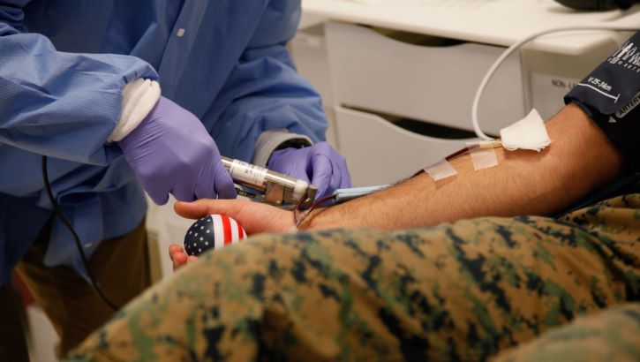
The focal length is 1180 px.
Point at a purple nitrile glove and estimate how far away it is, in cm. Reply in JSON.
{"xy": [176, 156], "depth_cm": 137.7}
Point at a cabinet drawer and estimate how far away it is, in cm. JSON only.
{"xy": [423, 79], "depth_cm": 179.6}
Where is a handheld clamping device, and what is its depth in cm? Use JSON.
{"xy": [269, 184], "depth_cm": 136.4}
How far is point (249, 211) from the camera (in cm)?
134.4
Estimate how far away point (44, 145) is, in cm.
135.9
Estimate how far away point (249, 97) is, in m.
1.628
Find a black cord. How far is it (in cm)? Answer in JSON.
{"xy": [72, 233], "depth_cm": 159.5}
